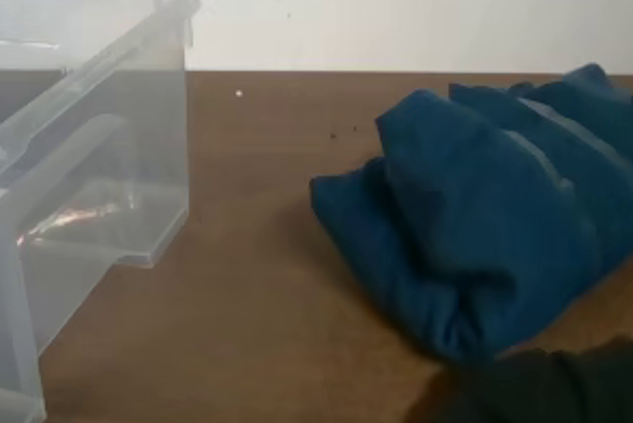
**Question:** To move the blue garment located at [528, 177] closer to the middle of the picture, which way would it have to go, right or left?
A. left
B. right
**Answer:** A.

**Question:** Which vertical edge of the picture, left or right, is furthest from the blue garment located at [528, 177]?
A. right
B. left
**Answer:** B.

